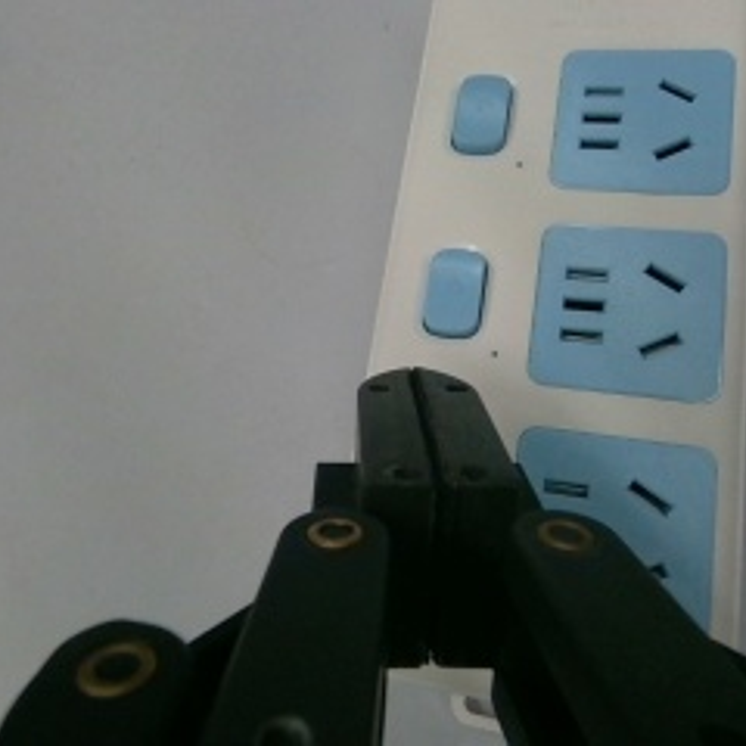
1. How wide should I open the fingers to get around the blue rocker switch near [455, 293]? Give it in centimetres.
1.1 centimetres
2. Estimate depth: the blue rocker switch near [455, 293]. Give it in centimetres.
Its depth is about 13.6 centimetres.
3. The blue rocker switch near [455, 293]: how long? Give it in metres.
About 0.019 metres, I think.
